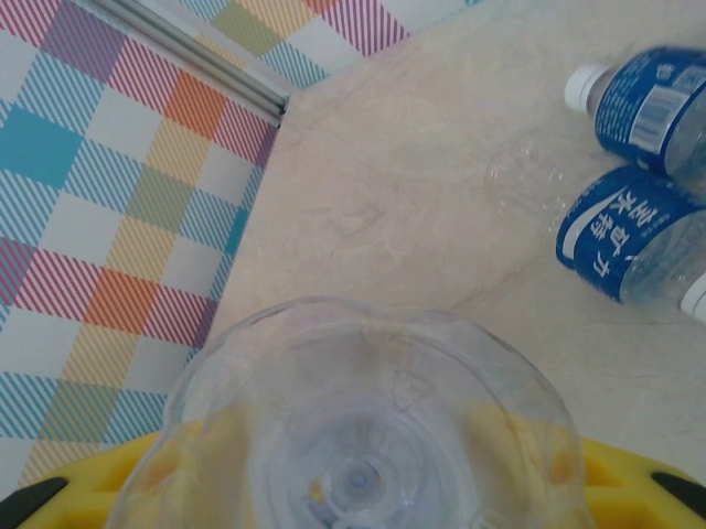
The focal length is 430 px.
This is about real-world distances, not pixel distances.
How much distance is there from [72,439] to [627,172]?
0.760 meters

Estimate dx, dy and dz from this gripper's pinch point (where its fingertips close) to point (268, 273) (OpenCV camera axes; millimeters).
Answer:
(-110, -24, 503)

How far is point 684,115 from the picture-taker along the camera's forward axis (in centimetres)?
21.0

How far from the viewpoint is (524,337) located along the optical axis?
29.6 cm

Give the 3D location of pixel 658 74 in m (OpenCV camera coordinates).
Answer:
(0.160, -0.099, 0.221)

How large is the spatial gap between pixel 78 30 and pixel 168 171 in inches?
8.90

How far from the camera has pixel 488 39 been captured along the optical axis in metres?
0.421

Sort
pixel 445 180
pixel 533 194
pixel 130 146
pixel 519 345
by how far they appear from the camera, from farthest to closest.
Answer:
1. pixel 130 146
2. pixel 445 180
3. pixel 533 194
4. pixel 519 345

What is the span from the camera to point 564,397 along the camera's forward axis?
0.265 meters

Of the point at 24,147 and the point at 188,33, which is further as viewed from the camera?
the point at 188,33

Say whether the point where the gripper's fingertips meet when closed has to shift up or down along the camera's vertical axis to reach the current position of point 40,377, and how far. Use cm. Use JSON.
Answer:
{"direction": "down", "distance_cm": 12.4}

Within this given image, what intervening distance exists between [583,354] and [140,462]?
0.266 metres

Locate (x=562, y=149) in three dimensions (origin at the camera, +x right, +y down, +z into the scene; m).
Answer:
(0.159, -0.087, 0.320)

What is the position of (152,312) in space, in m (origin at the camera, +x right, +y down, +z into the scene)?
(-0.318, 0.076, 0.704)

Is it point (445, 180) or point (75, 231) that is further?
point (75, 231)

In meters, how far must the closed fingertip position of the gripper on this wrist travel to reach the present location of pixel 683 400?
0.217

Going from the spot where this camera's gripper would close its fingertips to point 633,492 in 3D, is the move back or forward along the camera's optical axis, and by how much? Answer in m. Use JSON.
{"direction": "back", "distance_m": 0.035}

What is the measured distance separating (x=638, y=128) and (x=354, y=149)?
34.8cm

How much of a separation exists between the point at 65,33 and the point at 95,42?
37 mm

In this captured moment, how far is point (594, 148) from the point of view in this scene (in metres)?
0.301

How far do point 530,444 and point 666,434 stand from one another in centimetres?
21.0

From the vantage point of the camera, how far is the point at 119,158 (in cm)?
66.2

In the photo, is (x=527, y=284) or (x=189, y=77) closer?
(x=527, y=284)

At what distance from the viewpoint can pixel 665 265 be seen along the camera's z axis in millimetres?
209

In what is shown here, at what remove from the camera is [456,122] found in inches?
16.35

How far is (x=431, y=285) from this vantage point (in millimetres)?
372

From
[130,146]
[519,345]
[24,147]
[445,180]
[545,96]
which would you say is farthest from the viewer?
[130,146]
